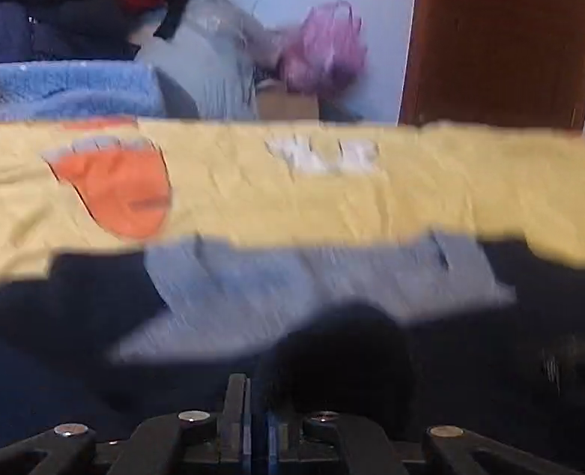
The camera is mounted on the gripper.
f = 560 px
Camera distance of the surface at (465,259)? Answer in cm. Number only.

33.1

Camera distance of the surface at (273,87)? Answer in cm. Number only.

182.4

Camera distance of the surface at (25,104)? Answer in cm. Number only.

60.7

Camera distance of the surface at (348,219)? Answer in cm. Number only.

36.8

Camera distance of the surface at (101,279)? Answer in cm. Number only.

26.6

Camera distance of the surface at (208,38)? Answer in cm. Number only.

159.7

